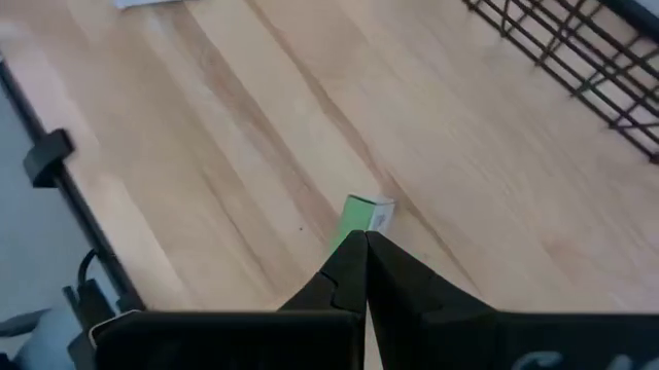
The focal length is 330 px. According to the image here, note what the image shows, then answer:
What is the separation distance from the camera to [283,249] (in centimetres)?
25.3

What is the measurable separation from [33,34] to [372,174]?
1.184 feet

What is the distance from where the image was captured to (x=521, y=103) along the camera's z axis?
0.699 feet

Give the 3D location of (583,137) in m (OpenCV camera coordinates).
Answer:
(0.156, -0.031, 0.204)

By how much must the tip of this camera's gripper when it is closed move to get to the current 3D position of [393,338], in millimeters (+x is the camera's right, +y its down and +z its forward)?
(3, 15, -36)

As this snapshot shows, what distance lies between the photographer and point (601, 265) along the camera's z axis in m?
0.200

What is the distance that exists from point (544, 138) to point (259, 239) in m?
0.209

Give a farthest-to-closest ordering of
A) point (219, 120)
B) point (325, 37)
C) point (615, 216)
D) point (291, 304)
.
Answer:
point (219, 120) → point (325, 37) → point (615, 216) → point (291, 304)

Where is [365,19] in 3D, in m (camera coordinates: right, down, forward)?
(0.025, -0.122, 0.240)

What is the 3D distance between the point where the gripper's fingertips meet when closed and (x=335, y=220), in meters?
0.134

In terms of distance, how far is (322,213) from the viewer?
0.246 metres

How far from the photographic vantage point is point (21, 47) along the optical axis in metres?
0.328

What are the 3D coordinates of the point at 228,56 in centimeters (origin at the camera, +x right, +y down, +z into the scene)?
(-8.3, -10.6, 26.8)

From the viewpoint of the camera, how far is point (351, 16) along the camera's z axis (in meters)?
0.242

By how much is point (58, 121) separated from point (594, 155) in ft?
1.436

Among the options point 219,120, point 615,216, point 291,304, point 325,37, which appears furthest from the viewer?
point 219,120

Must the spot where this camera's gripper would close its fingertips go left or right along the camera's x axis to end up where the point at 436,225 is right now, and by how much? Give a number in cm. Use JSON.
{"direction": "right", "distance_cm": 6.1}

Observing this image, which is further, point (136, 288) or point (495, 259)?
point (136, 288)

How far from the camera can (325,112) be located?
0.246 m

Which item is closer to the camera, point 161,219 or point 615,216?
point 615,216

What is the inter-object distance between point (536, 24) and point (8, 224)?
6.318 ft

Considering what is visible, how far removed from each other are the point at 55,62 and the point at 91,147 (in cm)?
9.5

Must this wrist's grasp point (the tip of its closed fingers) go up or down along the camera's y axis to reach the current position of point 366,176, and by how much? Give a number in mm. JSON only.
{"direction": "up", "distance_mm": 26}

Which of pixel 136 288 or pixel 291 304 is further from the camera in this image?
pixel 136 288

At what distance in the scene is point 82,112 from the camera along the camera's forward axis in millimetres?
307

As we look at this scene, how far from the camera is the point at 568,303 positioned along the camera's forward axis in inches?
8.05

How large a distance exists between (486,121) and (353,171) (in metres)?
0.094
